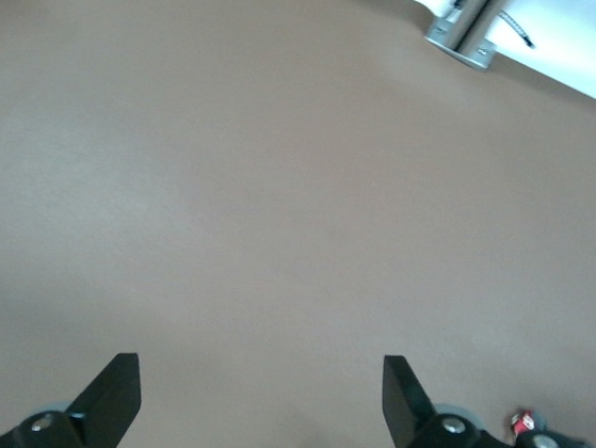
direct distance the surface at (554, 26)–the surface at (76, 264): 65.2 cm.
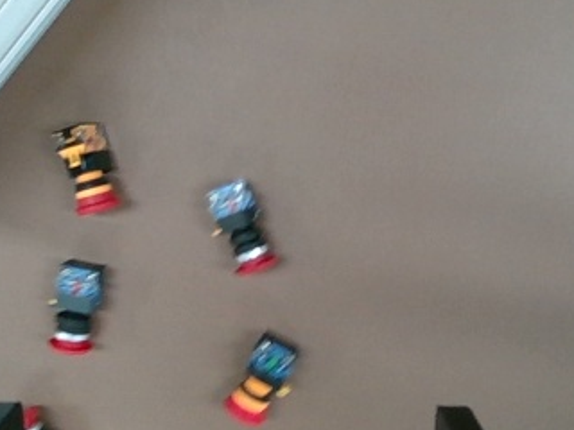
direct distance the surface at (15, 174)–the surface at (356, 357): 34.4 cm.
